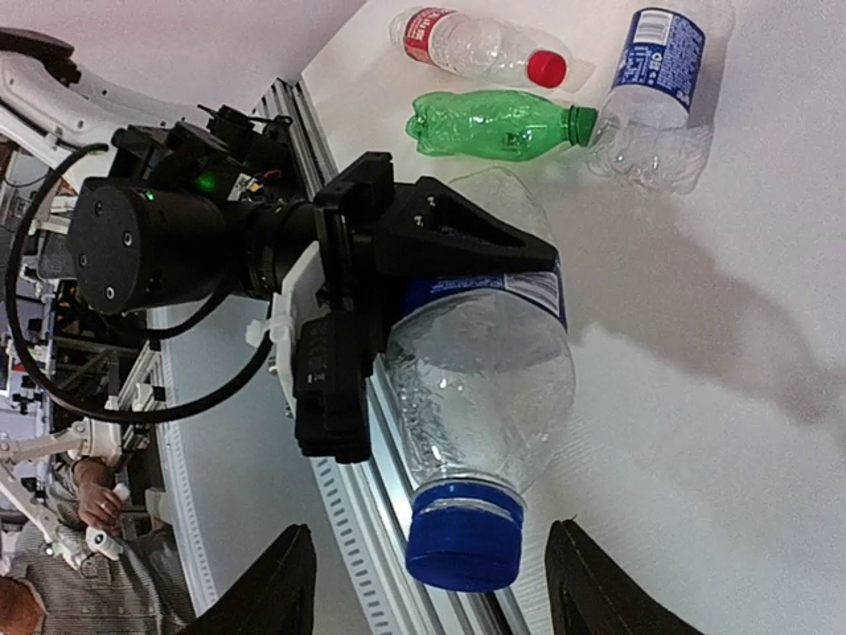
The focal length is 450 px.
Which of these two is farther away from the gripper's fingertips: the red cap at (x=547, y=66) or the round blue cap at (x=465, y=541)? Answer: red cap
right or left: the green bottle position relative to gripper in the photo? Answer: right
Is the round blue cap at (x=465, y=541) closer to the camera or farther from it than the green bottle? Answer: closer
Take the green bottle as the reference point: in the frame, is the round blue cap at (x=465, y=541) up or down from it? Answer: down
